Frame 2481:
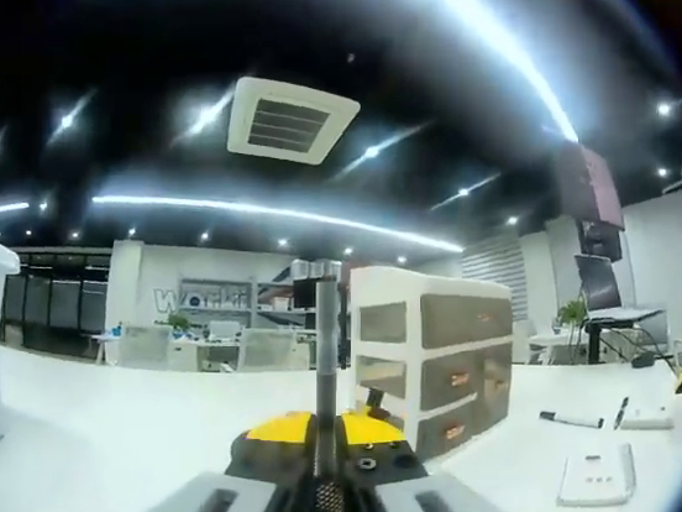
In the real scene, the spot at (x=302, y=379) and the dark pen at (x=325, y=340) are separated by 0.77 meters, point to point.
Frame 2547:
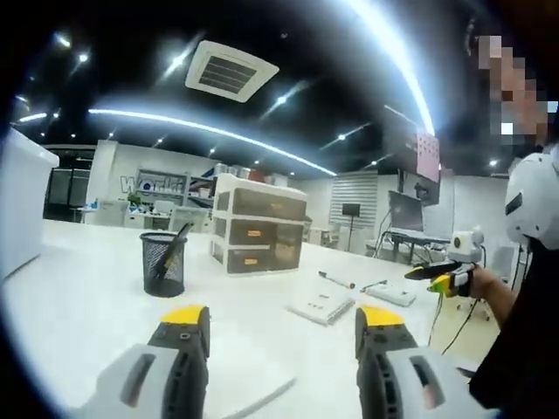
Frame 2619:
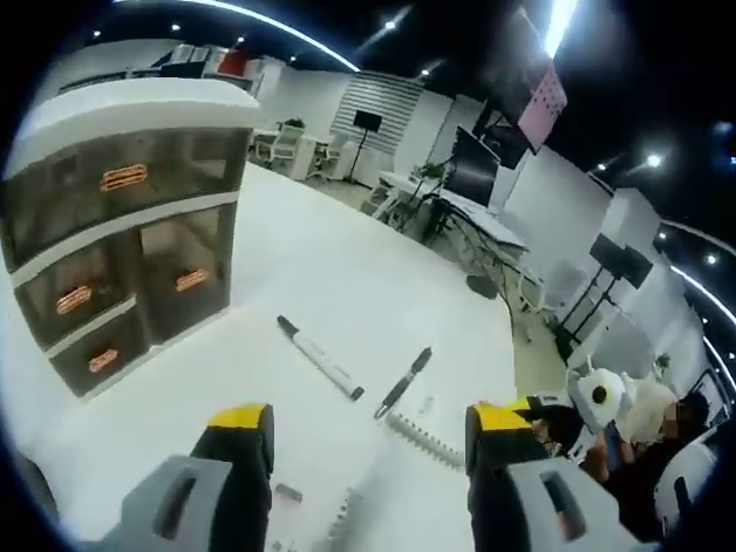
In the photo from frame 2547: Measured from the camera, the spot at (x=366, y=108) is 2.39 meters away.
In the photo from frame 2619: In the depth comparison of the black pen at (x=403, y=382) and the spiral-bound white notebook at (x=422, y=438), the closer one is the spiral-bound white notebook.
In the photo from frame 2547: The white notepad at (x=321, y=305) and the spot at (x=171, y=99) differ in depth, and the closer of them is the white notepad at (x=321, y=305).
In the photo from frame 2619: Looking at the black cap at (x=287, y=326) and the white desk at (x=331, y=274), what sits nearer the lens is the black cap.
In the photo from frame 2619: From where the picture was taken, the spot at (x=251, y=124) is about 0.17 meters away.
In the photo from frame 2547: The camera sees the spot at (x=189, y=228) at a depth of 0.28 meters.
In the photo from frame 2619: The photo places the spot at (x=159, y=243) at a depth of 0.14 meters.
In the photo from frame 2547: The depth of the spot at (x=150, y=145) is 3.94 meters.
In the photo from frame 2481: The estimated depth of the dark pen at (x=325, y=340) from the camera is 0.12 meters.
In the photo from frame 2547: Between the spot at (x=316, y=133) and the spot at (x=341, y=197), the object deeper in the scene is the spot at (x=341, y=197).
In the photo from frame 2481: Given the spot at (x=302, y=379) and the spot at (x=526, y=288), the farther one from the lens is the spot at (x=526, y=288).
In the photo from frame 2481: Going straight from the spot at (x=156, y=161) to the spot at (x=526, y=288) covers 6.19 meters.
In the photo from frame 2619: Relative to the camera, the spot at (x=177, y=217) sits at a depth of 0.15 meters.
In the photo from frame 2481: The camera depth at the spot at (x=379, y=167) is 3.11 meters.
